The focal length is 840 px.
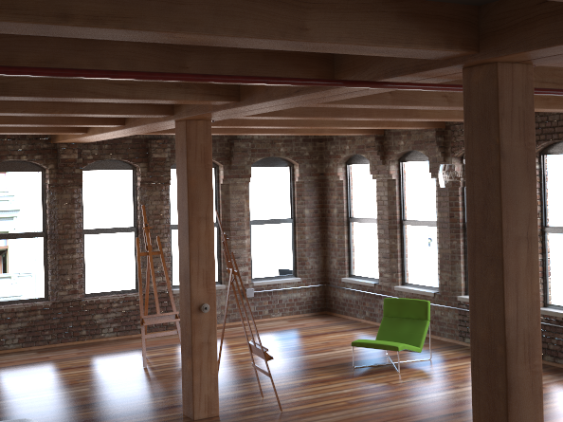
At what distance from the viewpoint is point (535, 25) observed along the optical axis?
434cm

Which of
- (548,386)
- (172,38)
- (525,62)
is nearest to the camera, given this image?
(172,38)

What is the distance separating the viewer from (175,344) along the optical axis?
12.7 metres

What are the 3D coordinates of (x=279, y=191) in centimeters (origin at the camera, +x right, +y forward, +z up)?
(-4, 1493, 36)

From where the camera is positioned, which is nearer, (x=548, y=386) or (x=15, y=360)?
(x=548, y=386)

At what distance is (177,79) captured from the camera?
15.3 feet

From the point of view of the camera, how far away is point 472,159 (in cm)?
498

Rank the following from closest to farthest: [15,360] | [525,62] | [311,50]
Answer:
1. [311,50]
2. [525,62]
3. [15,360]

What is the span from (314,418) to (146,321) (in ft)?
11.5

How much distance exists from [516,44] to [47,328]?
32.5 feet

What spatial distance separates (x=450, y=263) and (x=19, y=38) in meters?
8.67

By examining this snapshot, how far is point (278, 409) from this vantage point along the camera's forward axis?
29.7 feet

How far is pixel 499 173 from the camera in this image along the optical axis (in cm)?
479

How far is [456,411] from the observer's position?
8810 mm

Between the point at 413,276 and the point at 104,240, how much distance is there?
4.92 metres

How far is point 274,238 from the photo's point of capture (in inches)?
586

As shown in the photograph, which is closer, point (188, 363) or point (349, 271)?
point (188, 363)

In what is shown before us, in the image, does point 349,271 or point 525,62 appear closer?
point 525,62

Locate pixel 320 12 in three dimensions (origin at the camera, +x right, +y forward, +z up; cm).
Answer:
(20, 416, 99)

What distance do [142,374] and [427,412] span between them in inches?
152

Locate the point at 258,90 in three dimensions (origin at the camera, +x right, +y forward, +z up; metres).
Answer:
(-0.19, 6.96, 1.00)

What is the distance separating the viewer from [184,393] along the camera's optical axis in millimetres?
8875

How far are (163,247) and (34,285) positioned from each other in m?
2.10
